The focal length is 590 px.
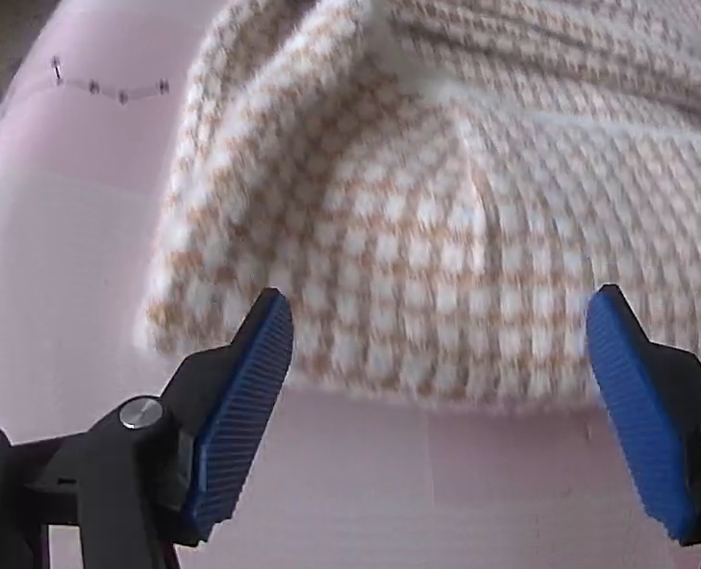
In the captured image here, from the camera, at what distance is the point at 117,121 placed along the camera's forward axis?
0.217m

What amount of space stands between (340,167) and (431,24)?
0.132 meters

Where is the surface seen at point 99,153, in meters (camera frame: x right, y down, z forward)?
(-0.097, -0.045, 0.208)

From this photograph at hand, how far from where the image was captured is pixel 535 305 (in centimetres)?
19.0

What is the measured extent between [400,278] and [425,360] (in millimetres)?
28

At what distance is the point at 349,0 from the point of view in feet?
0.777

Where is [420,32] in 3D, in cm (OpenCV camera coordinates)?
(3.5, -13.2, 28.9)

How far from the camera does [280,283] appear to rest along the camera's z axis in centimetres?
17.7

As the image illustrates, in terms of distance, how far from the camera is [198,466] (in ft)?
0.259

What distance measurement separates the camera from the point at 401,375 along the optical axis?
18.2cm

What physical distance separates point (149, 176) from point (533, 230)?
140 millimetres

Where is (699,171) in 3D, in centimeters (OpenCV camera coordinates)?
(17.1, -5.0, 25.1)

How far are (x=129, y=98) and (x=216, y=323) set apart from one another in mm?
114

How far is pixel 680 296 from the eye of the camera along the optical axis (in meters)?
0.200

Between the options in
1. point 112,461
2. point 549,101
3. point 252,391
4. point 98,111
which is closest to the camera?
point 112,461

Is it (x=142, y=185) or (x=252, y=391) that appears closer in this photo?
(x=252, y=391)

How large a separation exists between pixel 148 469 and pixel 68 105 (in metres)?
0.188

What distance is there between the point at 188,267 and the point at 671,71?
0.299 metres

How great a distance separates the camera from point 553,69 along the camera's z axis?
0.303 m

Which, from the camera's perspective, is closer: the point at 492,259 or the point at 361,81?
the point at 492,259

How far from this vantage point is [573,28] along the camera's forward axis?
11.54 inches

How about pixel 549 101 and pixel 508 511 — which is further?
pixel 549 101

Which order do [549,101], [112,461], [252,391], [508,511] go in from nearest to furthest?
[112,461] → [252,391] → [508,511] → [549,101]
